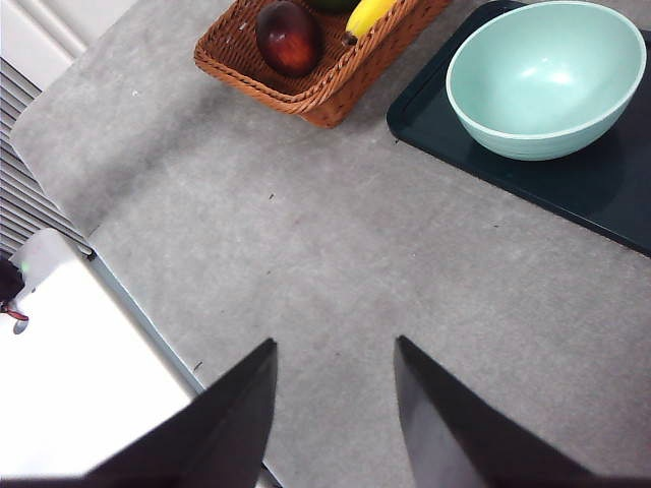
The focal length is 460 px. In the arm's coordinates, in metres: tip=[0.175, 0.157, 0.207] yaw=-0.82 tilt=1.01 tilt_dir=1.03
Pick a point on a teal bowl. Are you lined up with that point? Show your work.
Teal bowl: at (543, 78)
Going straight down, the gripper lands at: (459, 456)
Gap right in the image ≈ 0.104 m
Gap up in the image ≈ 0.258 m
Image right, in the arm's axes = (cos(yaw), sin(yaw)) = (cos(-0.82), sin(-0.82)) = (0.682, -0.731)
Image up, in the arm's axes = (-sin(yaw), cos(yaw)) = (0.731, 0.682)
Move = gap right × image right + gap up × image up = 0.104 × (0.682, -0.731) + 0.258 × (0.731, 0.682) = (0.260, 0.100) m
Target = tip + move = (0.175, 0.157) + (0.260, 0.100) = (0.435, 0.257) m
Length of the move = √(0.260² + 0.100²) = 0.279 m
Lined up (within 0.02 m)? 0.279 ≥ 0.02, so no
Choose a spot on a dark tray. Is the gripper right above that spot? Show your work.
Dark tray: at (597, 187)
Going straight down, the gripper lands at: (459, 456)
Gap right in the image ≈ 0.115 m
Gap up in the image ≈ 0.158 m
Image right, in the arm's axes = (cos(yaw), sin(yaw)) = (cos(-0.82), sin(-0.82)) = (0.682, -0.731)
Image up, in the arm's axes = (-sin(yaw), cos(yaw)) = (0.731, 0.682)
Move = gap right × image right + gap up × image up = 0.115 × (0.682, -0.731) + 0.158 × (0.731, 0.682) = (0.194, 0.024) m
Target = tip + move = (0.175, 0.157) + (0.194, 0.024) = (0.369, 0.181) m
Length of the move = √(0.194² + 0.024²) = 0.195 m
Lined up (within 0.02 m)? 0.195 ≥ 0.02, so no
